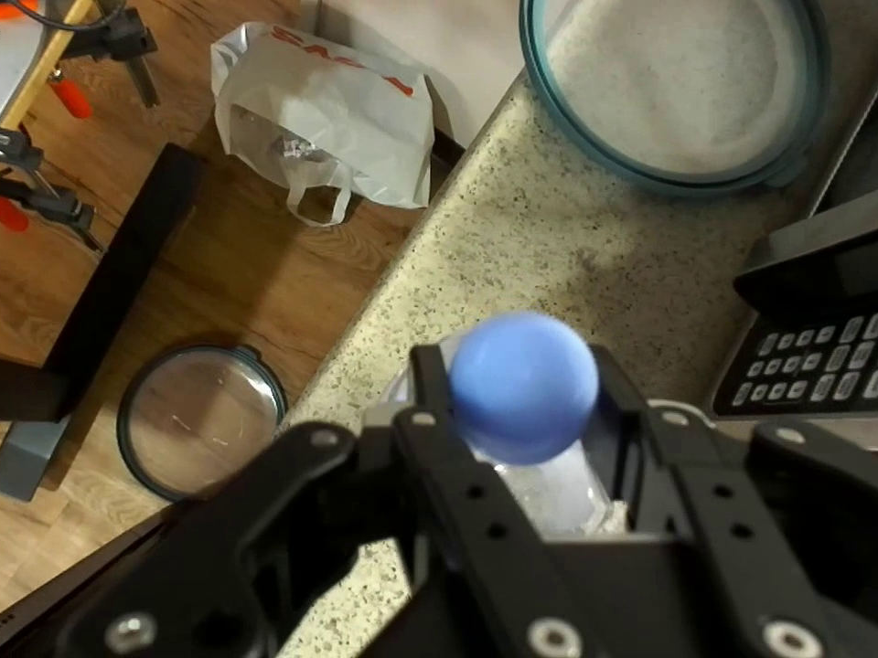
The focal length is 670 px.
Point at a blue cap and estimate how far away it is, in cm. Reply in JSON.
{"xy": [524, 380], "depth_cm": 14.9}
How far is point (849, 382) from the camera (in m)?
0.336
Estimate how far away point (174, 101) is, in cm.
130.0
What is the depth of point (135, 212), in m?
1.189
